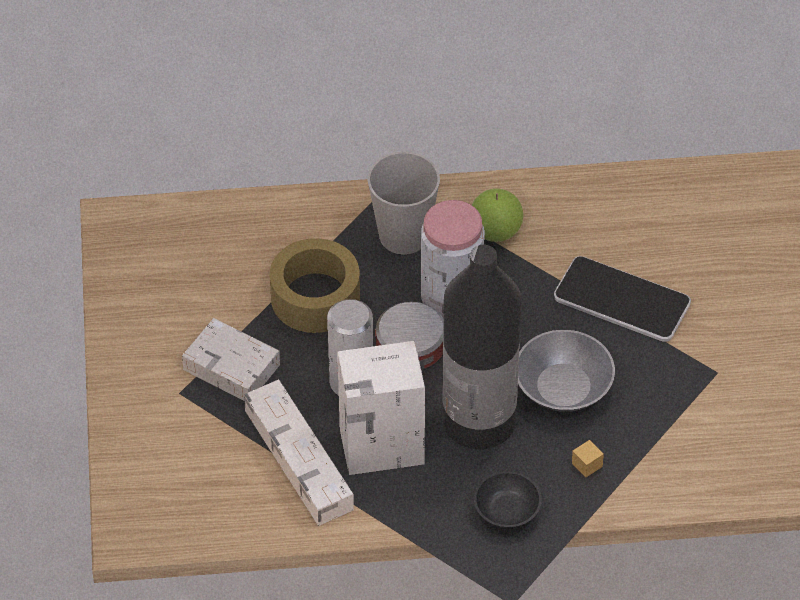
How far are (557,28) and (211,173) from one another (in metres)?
0.614

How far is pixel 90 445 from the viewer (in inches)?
149.95

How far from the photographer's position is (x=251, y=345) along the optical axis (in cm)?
386.2

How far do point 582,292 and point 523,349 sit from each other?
134 millimetres

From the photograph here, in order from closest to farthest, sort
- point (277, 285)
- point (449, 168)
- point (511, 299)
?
point (511, 299) → point (277, 285) → point (449, 168)

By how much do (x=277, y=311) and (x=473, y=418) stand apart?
31.2cm

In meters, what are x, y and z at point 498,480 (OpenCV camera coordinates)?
(0.115, 0.211, 3.756)

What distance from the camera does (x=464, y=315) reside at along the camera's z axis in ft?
11.873

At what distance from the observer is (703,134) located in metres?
4.943

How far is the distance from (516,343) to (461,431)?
0.159 m

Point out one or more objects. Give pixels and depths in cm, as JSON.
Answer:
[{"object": "box", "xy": [381, 407], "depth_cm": 368.5}, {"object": "block", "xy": [587, 458], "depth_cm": 376.2}]

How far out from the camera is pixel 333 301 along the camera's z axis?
3.880m

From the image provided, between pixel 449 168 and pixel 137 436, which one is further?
pixel 449 168

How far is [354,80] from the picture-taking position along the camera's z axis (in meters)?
5.015

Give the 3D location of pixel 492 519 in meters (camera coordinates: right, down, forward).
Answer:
(0.107, 0.255, 3.733)

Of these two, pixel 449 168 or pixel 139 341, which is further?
pixel 449 168

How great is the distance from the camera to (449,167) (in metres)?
4.904

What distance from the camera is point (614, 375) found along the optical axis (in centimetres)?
382.6
